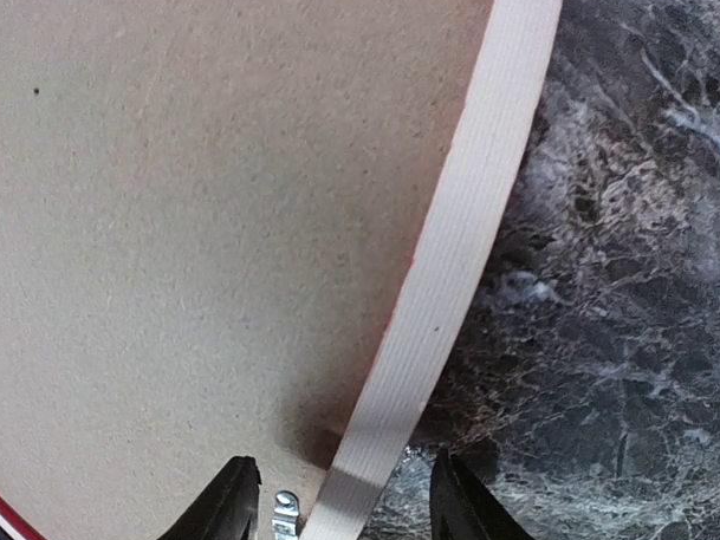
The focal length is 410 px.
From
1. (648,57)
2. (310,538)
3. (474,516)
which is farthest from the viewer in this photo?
(310,538)

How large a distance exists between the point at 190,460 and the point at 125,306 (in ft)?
0.19

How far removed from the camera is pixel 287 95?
0.10 m

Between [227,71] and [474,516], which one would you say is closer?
[474,516]

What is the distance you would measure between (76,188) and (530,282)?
0.502ft

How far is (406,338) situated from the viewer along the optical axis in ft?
0.31

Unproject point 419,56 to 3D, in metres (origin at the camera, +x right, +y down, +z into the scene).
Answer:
(0.016, -0.058, 0.098)

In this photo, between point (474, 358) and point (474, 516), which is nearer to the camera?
point (474, 516)

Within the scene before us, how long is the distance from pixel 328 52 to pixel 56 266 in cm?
12.5

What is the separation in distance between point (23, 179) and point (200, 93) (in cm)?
9.4

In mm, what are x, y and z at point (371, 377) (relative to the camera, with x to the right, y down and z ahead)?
(3, 27, 98)

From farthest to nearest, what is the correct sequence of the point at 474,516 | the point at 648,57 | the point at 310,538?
the point at 310,538 > the point at 648,57 > the point at 474,516

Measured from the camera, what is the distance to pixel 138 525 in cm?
13.3

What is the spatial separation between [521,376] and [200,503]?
0.288ft

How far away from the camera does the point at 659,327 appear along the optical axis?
96mm

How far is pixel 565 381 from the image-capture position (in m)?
0.10

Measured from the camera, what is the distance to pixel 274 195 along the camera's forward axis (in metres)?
0.11

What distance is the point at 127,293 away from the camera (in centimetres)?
12.0

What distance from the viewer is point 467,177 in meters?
0.09

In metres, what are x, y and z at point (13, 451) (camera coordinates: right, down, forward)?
(-0.185, 0.098, 0.145)

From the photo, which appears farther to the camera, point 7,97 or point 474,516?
point 7,97

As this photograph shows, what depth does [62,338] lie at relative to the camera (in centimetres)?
12.8

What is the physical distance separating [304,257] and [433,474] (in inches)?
2.65
